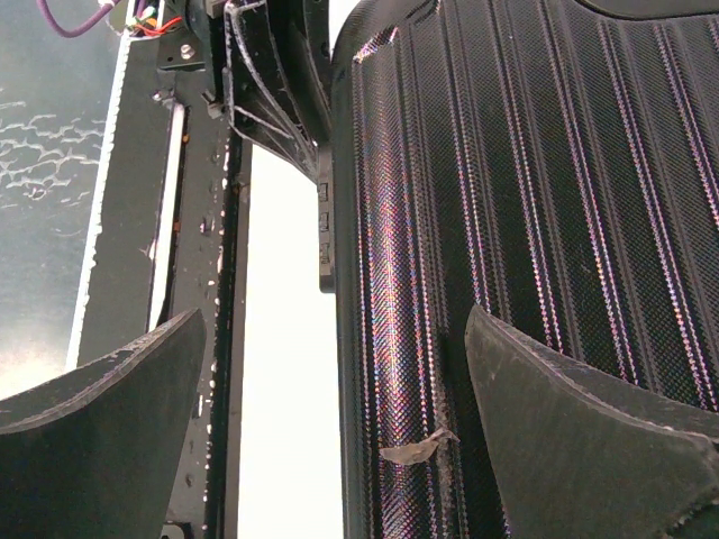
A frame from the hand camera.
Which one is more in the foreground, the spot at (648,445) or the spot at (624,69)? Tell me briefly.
Should be the spot at (648,445).

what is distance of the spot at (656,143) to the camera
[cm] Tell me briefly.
17 centimeters from the camera.

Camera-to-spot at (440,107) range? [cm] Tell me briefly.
Maybe 18 centimeters.

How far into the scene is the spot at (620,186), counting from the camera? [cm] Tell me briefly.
Looks like 16 centimeters.

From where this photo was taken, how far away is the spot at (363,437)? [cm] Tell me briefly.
Around 15 centimeters.

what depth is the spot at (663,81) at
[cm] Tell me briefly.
18 centimeters.

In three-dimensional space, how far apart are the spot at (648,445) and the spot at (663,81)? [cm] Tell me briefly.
Just about 16 centimeters.

